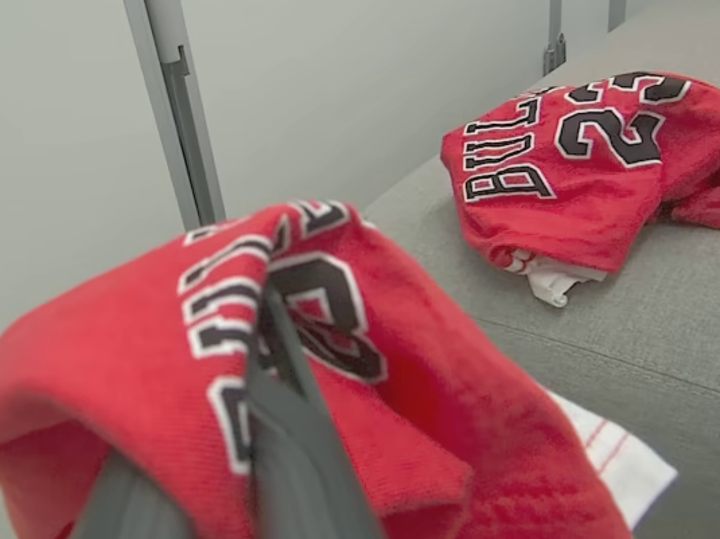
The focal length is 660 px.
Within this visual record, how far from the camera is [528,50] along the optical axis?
150.9 centimetres

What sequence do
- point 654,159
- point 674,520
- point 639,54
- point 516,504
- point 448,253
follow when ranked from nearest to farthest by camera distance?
1. point 516,504
2. point 674,520
3. point 654,159
4. point 448,253
5. point 639,54

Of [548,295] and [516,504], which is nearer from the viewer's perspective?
[516,504]

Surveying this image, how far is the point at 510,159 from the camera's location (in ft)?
1.684

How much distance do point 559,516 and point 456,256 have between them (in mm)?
437

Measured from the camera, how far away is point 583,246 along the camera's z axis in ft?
1.526

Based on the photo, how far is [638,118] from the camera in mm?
498

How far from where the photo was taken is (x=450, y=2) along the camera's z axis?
46.67 inches

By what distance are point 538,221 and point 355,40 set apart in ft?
1.962

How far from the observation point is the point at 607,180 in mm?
486

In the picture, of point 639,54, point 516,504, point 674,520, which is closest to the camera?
point 516,504

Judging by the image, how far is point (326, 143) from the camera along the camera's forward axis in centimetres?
97.2

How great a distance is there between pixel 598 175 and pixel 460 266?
116mm

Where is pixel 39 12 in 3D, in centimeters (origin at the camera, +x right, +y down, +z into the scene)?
(-29.1, -23.7, 55.8)

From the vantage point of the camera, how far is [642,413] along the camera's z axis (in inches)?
17.24

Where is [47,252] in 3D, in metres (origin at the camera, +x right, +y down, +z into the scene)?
(-0.308, -0.017, 0.614)

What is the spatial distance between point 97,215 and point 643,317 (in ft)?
1.639

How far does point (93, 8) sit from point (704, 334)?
0.572m

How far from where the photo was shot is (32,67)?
563 mm

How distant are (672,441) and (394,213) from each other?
0.991ft

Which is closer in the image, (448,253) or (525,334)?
(525,334)

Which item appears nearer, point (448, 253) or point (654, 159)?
point (654, 159)

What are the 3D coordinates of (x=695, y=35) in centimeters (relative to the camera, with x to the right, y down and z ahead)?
(40.8, -29.0, 88.3)
